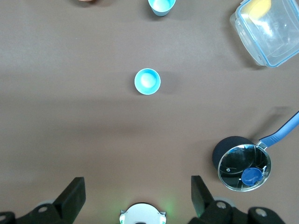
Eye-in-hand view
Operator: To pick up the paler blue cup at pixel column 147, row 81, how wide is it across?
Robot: Roughly 83 millimetres.
